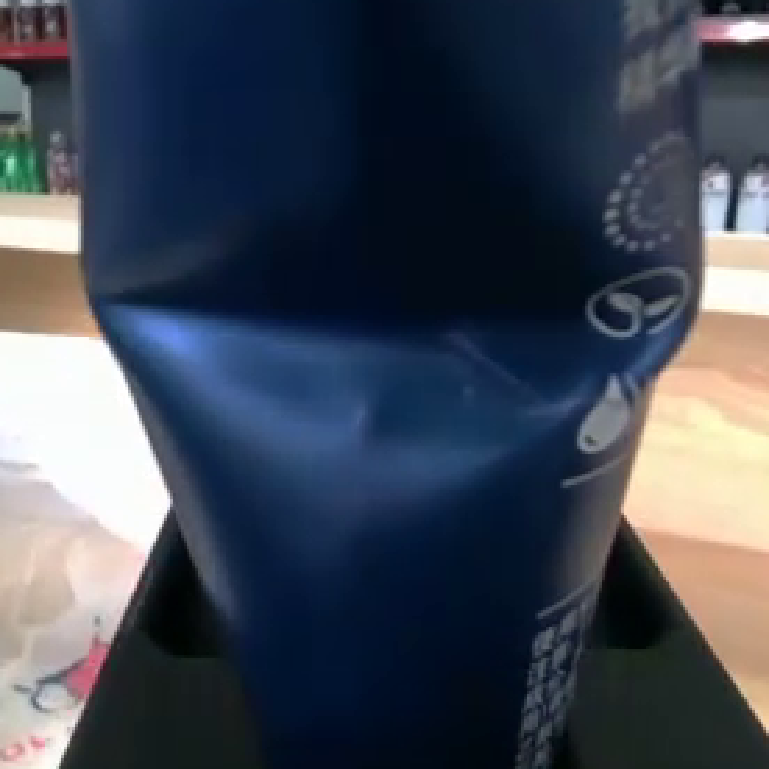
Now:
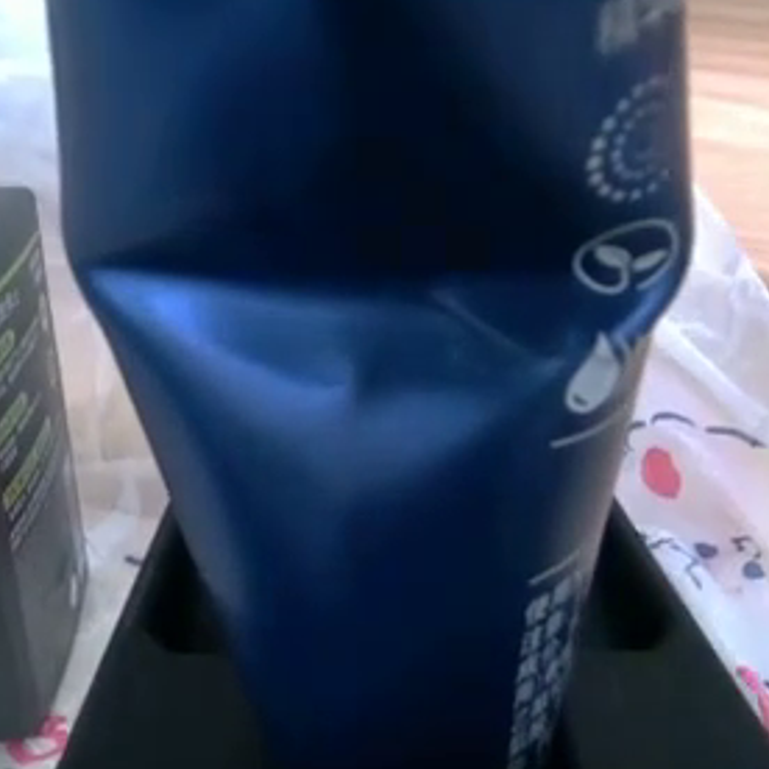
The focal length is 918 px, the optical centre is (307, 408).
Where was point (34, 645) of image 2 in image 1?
out of view
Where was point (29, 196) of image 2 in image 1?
out of view
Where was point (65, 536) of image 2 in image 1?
out of view
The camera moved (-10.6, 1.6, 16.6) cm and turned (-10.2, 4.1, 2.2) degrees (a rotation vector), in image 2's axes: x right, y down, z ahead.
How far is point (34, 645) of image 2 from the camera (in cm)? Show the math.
Match in image 1: out of view, so can't triangulate
Estimated depth ~ 17.4 cm
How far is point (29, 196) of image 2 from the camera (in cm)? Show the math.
Match in image 1: out of view, so can't triangulate
Estimated depth ~ 18.0 cm
